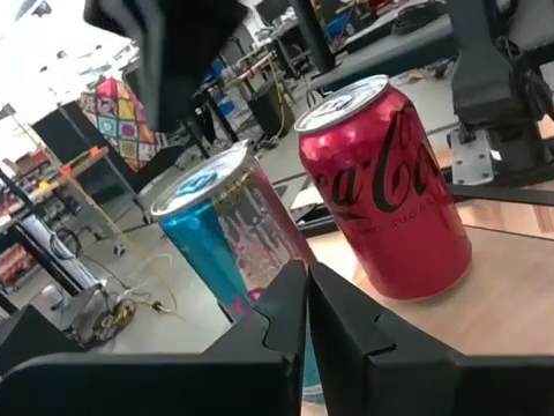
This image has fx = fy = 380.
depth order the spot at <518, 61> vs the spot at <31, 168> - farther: The spot at <31, 168>.
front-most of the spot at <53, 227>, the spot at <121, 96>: The spot at <53, 227>.
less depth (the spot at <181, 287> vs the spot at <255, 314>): The spot at <255, 314>.
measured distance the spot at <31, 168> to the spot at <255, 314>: 546 cm.
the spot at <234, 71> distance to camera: 457 cm.
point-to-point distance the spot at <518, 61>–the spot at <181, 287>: 252 cm.
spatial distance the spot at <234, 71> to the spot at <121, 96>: 173 cm.
